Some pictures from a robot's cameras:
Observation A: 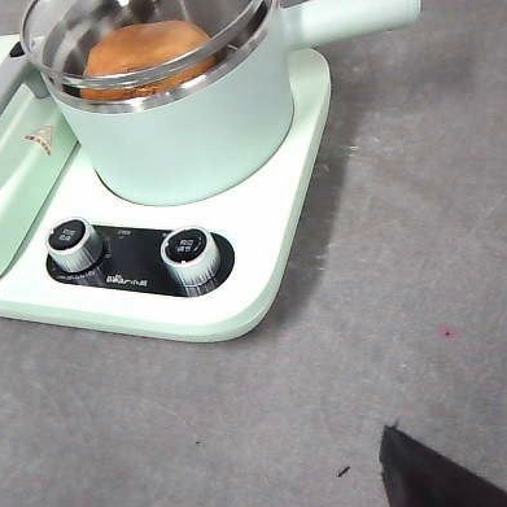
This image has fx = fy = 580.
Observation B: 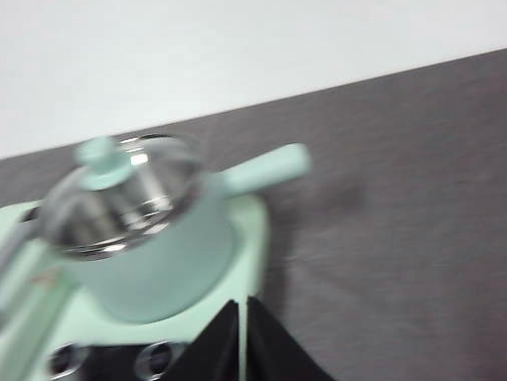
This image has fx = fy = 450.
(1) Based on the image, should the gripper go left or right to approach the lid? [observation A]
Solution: Left
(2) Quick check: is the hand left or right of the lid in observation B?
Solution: Right
